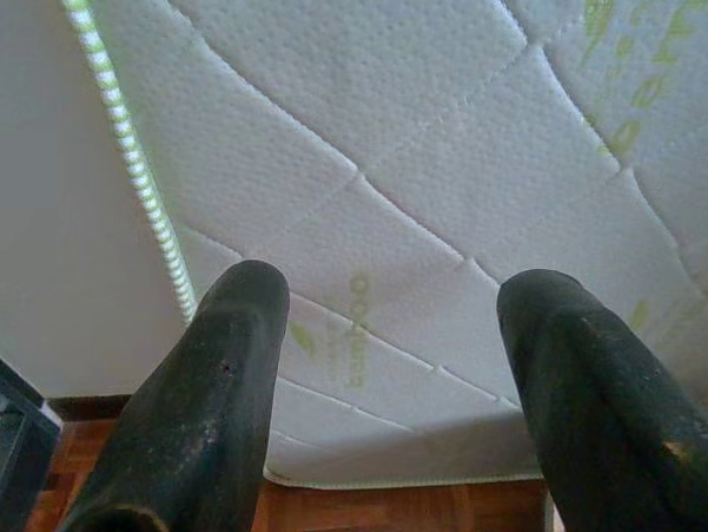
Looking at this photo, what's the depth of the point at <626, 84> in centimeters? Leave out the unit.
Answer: 22.4
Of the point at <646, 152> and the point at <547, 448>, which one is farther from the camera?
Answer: point at <646, 152>
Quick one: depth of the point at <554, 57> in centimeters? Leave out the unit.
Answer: 21.1
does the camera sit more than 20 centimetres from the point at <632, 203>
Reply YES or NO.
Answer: YES
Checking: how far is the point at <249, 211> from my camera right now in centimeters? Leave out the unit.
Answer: 26.5
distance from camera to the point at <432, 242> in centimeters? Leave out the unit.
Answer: 29.3
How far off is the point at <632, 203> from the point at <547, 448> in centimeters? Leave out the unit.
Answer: 25.3
